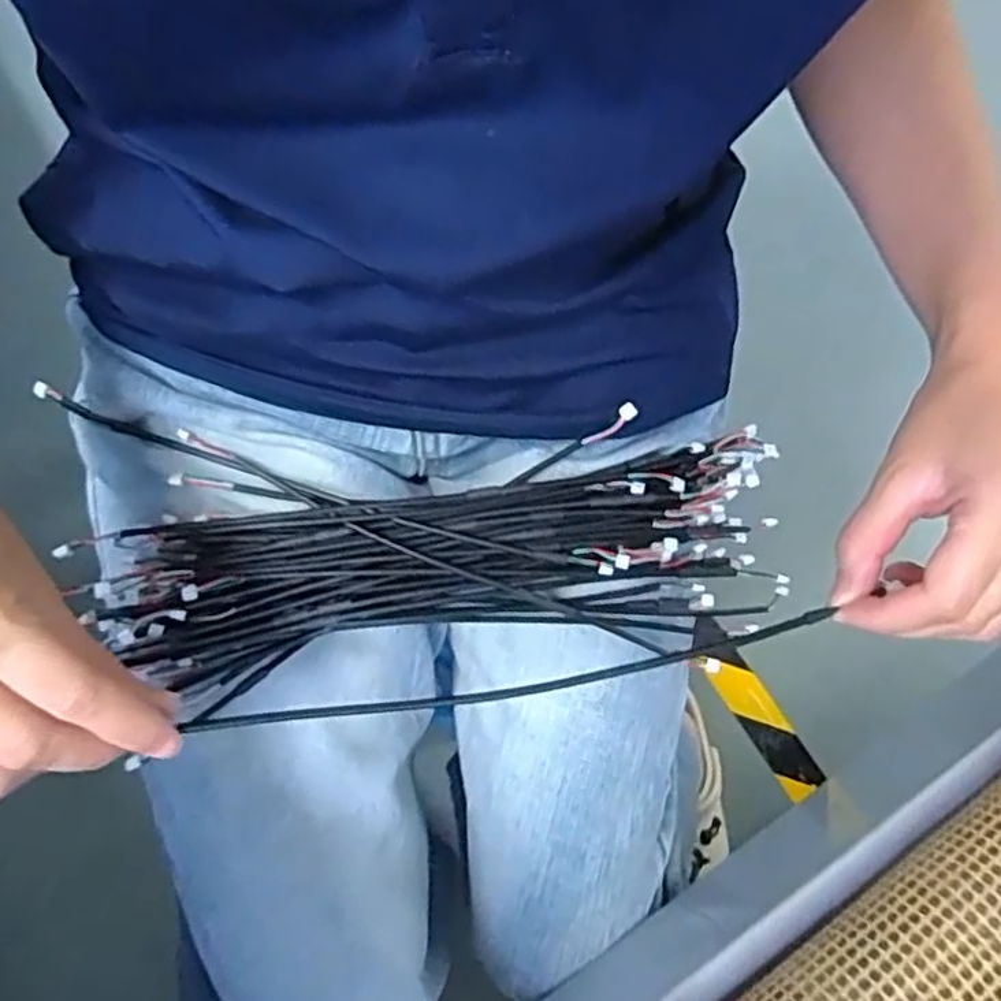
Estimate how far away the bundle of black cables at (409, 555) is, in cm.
41.4
